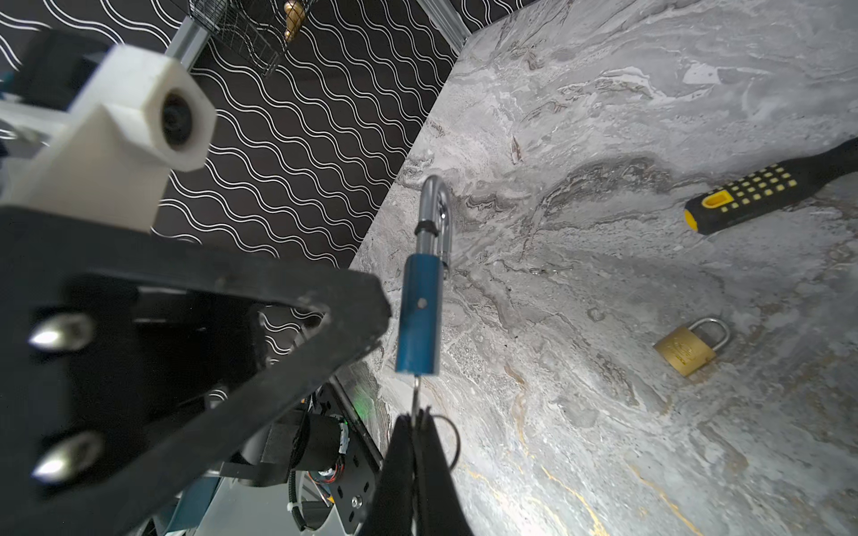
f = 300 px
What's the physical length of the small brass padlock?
4.5 cm.
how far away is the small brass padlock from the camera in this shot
20.3 cm.
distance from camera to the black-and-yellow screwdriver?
20.4 cm.
